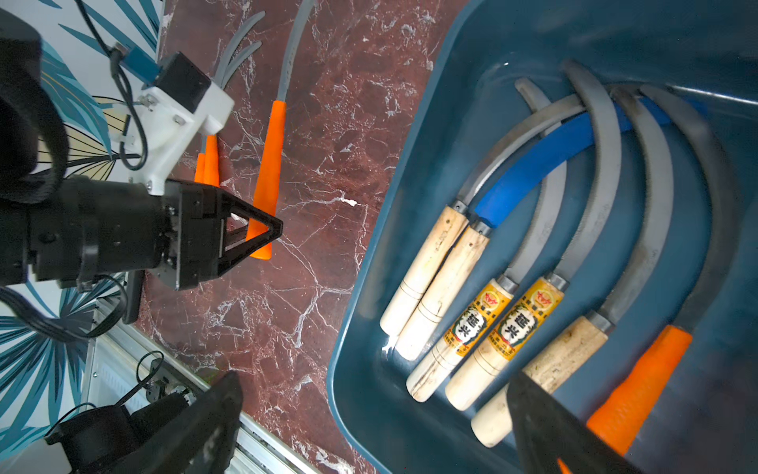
Along the gripper frame's vertical axis, how far is the shallow dark teal plastic tray @ (x=688, y=45) from where the gripper points?
=> According to the wrist camera, the shallow dark teal plastic tray @ (x=688, y=45) sits relative to the claw's center line at 4.4 inches up.
Is my end effector aligned on the orange handle @ (x=267, y=185) inside 2 inches?
=> No
Before grasping the shallow dark teal plastic tray @ (x=688, y=45), should you move the gripper right?
=> Yes
